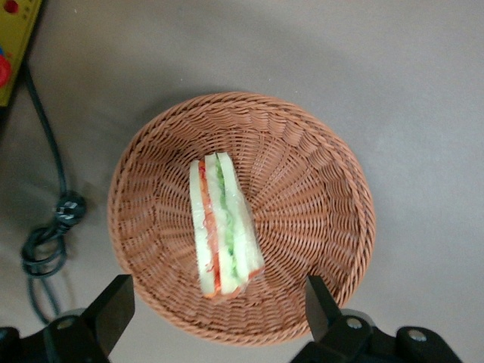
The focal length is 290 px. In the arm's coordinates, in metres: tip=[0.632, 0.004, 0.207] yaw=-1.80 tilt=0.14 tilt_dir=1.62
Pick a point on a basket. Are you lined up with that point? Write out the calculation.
Basket: at (318, 204)
Spot straight below the gripper: (248, 211)
Offset right in the image ≈ 0.075 m
Offset up in the image ≈ -0.007 m (measured in the arm's xy plane; from this camera angle, the point appears above the landing spot)
Image right, in the arm's axes = (cos(yaw), sin(yaw)) = (cos(-1.80), sin(-1.80)) = (-0.227, -0.974)
Image up, in the arm's axes = (-sin(yaw), cos(yaw)) = (0.974, -0.227)
Move = offset right × image right + offset up × image up = 0.075 × (-0.227, -0.974) + (-0.007) × (0.974, -0.227) = (-0.024, -0.071) m
New position = tip + move = (0.632, 0.004) + (-0.024, -0.071) = (0.608, -0.067) m
Length of the move = √((-0.024)² + (-0.071)²) = 0.075 m
Lined up (within 0.02 m)? 0.075 ≥ 0.02, so no
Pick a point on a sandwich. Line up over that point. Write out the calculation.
Sandwich: at (221, 227)
Spot straight below the gripper: (248, 211)
Offset right in the image ≈ -0.023 m
Offset up in the image ≈ -0.010 m
Image right, in the arm's axes = (cos(yaw), sin(yaw)) = (cos(-1.80), sin(-1.80)) = (-0.227, -0.974)
Image up, in the arm's axes = (-sin(yaw), cos(yaw)) = (0.974, -0.227)
Move = offset right × image right + offset up × image up = -0.023 × (-0.227, -0.974) + (-0.010) × (0.974, -0.227) = (-0.005, 0.025) m
New position = tip + move = (0.632, 0.004) + (-0.005, 0.025) = (0.627, 0.029) m
Length of the move = √((-0.005)² + 0.025²) = 0.025 m
Lined up before moving (within 0.02 m)? 0.025 ≥ 0.02, so no
